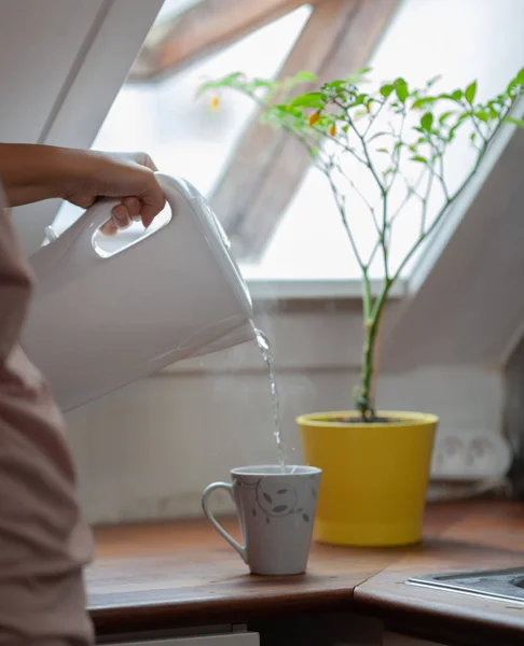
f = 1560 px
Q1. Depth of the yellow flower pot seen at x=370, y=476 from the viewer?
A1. around 168 centimetres

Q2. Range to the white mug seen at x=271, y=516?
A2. around 153 centimetres

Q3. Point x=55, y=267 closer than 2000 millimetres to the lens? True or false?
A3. true

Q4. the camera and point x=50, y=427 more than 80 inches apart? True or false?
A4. false

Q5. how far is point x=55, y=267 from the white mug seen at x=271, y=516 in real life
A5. around 33 centimetres

